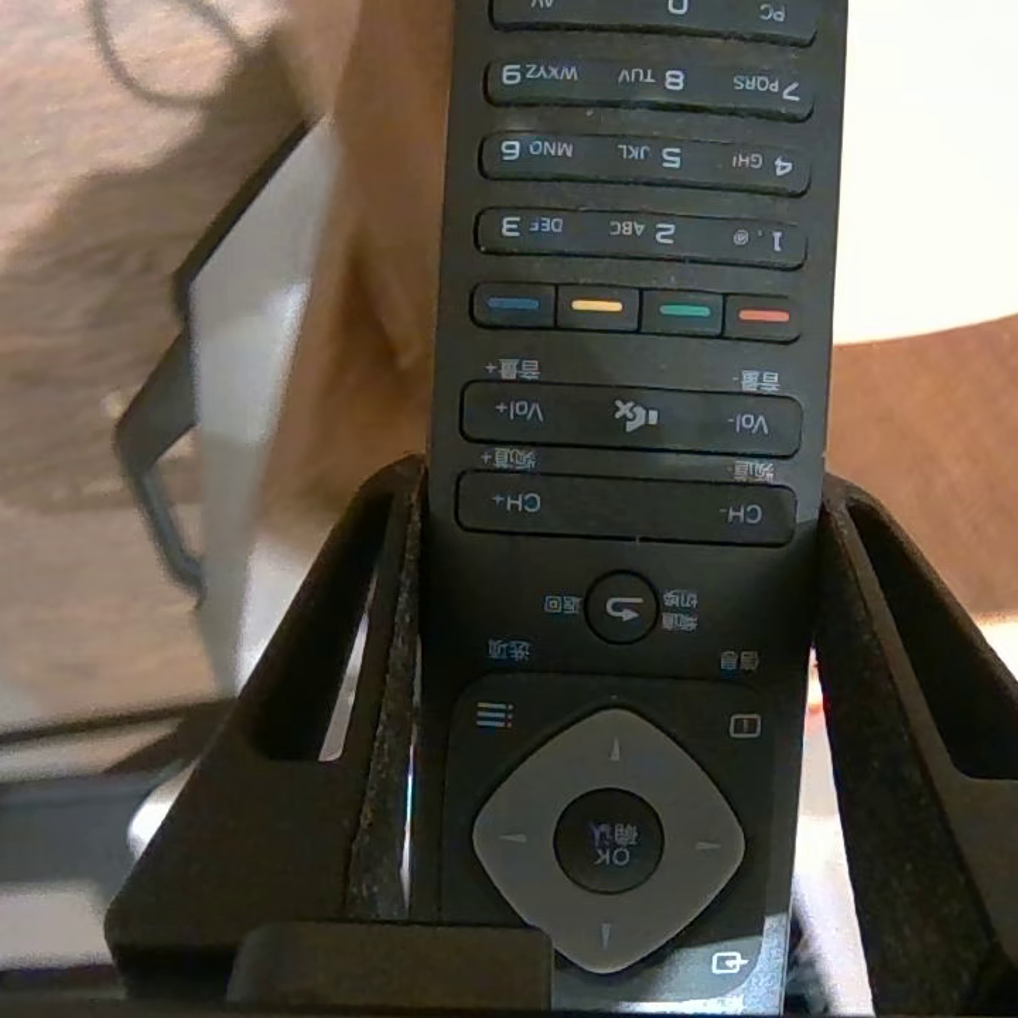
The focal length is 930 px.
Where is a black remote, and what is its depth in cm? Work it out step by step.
Location: (644, 129)
Edges: (430, 488), (817, 510)
Size in the image = sqrt((817 - 430)^2 + (510 - 488)^2) = 388 px
True size ≈ 4.2 cm
Distance = focal length * true size / size in the image = 930 * 4.2 / 388 = 10.1 cm
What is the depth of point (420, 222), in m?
0.17
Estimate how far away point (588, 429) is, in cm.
10.0
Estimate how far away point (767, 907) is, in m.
0.10
